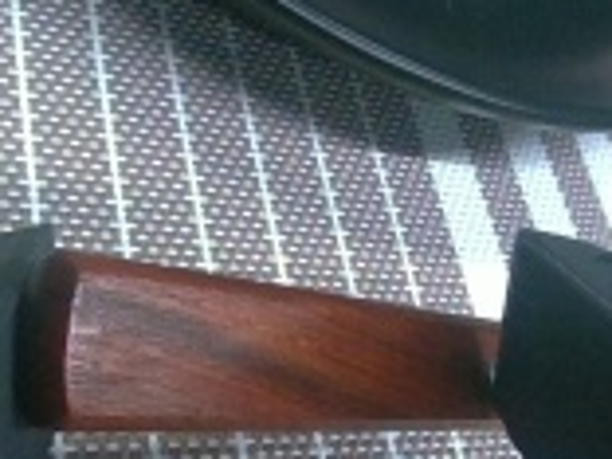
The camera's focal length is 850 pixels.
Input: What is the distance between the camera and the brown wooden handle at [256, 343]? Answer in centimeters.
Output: 8.9
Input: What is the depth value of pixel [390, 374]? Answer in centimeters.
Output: 9.8
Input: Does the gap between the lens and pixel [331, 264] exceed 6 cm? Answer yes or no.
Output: Yes
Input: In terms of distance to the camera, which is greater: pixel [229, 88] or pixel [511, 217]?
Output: pixel [511, 217]
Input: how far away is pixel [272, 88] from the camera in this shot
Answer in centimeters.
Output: 15.1
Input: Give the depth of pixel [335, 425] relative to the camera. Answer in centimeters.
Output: 9.3
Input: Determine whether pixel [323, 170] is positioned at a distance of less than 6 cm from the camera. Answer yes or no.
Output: No
